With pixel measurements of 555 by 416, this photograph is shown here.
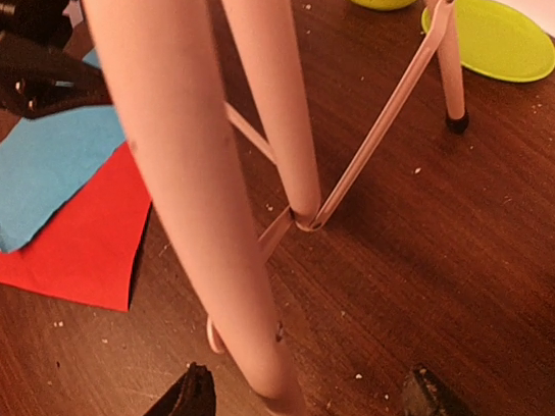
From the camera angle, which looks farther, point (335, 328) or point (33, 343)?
point (33, 343)

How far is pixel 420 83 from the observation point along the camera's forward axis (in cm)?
28.0

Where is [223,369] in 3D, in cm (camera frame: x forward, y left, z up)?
(20.5, 3.5, -10.4)

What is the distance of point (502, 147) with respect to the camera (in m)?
0.237

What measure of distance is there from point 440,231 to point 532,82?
203 millimetres

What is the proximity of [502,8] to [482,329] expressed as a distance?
35.4cm

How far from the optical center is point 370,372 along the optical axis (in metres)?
0.188

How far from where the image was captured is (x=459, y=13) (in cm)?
30.8

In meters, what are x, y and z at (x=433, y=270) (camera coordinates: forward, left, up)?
(0.208, -0.101, -0.042)

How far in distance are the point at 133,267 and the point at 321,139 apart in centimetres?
17.9

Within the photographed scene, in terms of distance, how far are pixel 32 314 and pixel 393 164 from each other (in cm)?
33.2

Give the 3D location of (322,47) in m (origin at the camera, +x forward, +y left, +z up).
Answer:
(0.322, -0.044, 0.162)

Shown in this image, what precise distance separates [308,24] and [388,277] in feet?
0.926

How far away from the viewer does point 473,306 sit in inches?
7.56

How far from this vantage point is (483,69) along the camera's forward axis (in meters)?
0.263

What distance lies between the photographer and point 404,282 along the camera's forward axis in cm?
20.9

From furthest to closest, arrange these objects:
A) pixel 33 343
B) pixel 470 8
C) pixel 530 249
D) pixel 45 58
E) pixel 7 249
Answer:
pixel 470 8, pixel 7 249, pixel 33 343, pixel 530 249, pixel 45 58

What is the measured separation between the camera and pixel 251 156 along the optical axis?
0.274 meters

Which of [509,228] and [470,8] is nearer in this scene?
[509,228]

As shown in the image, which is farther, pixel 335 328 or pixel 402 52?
pixel 402 52

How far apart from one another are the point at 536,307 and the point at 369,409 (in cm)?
13.0

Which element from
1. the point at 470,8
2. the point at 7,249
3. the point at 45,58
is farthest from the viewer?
the point at 470,8

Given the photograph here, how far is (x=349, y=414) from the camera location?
179 mm
